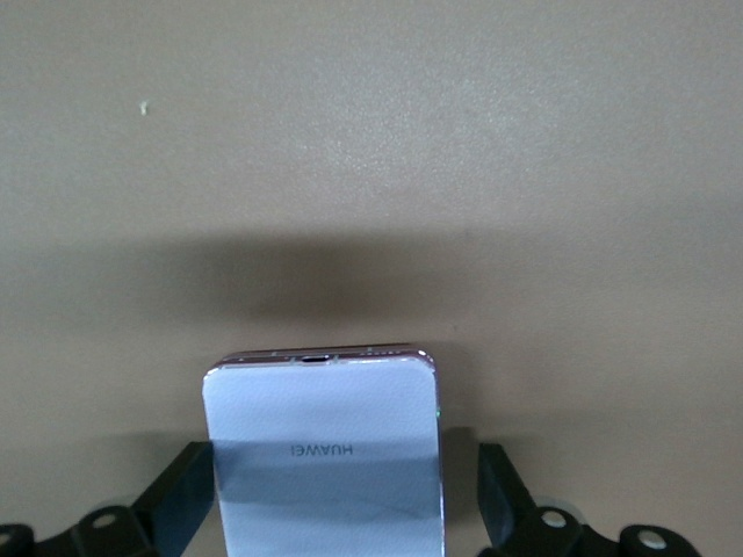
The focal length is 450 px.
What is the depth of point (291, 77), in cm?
13.8
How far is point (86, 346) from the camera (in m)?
0.15
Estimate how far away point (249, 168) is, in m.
0.14
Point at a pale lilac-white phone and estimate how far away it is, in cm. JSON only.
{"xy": [323, 434], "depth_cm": 14.0}
